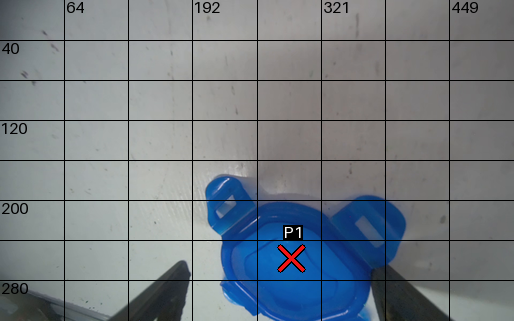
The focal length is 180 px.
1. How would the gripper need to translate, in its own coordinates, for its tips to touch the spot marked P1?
right 10 millimeters, then up 8 millimeters, then forward 1 millimeter
